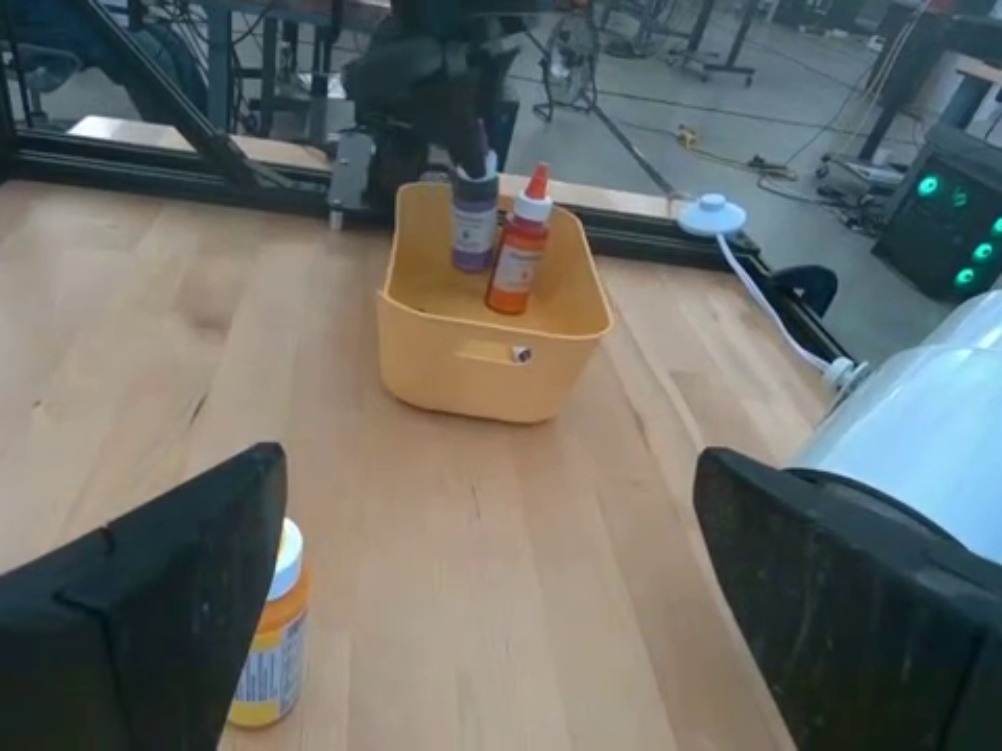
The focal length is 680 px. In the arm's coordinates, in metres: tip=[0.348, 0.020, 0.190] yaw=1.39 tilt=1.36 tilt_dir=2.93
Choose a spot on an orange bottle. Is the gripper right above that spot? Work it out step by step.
Orange bottle: pixel (527, 226)
Going straight down, the gripper lands: below the picture
Offset right in the picture ≈ 0.073 m
Offset up in the picture ≈ 0.382 m
Picture right, in the arm's axes = (cos(yaw), sin(yaw)) = (cos(1.39), sin(1.39)) = (0.180, 0.984)
Picture up, in the arm's axes = (-sin(yaw), cos(yaw)) = (-0.984, 0.180)
Move = offset right × picture right + offset up × picture up = 0.073 × (0.180, 0.984) + 0.382 × (-0.984, 0.180) = (-0.363, 0.141) m
Goal = tip + move = (0.348, 0.020) + (-0.363, 0.141) = (-0.015, 0.161) m
Length of the move = √((-0.363)² + 0.141²) = 0.389 m
Lined up (within 0.02 m)? 0.389 ≥ 0.02, so no
